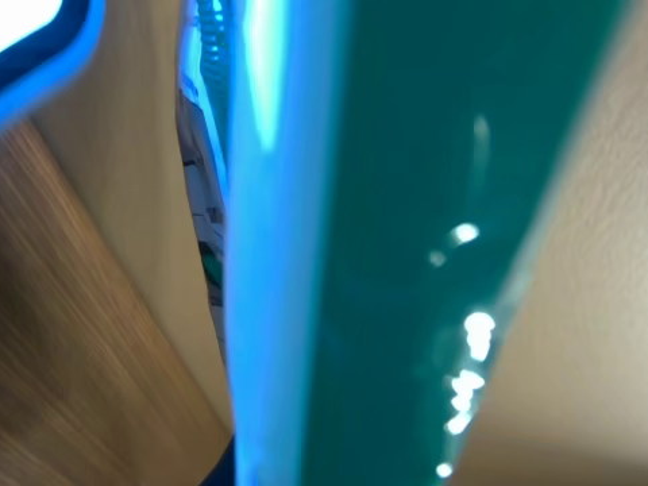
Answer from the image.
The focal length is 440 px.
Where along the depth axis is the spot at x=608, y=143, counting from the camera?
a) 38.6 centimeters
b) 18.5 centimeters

b

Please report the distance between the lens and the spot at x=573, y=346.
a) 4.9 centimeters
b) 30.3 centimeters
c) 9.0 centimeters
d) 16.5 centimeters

b

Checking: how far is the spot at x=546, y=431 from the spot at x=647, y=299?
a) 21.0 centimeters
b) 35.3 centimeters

a

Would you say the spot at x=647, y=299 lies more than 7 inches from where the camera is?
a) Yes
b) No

a

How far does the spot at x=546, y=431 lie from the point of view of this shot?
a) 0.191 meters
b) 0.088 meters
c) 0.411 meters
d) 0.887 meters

c

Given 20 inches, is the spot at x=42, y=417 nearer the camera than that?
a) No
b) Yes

b

